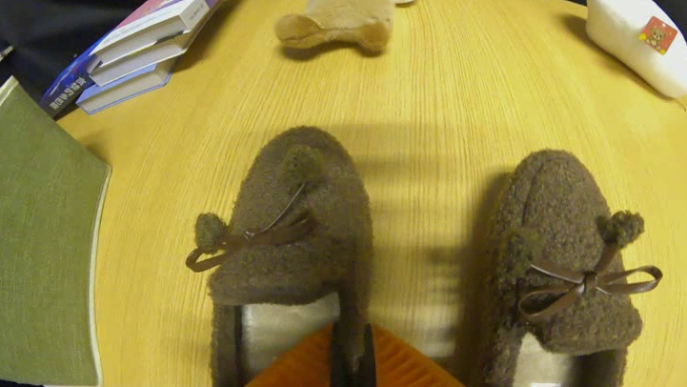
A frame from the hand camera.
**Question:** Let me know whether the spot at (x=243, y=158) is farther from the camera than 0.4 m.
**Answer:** no

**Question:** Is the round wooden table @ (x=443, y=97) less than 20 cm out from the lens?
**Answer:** no

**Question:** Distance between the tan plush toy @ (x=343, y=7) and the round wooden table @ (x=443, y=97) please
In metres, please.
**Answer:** about 0.150 m

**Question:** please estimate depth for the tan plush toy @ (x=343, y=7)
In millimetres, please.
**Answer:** about 264 mm

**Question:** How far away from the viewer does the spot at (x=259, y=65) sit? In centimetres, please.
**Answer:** about 31.9 cm

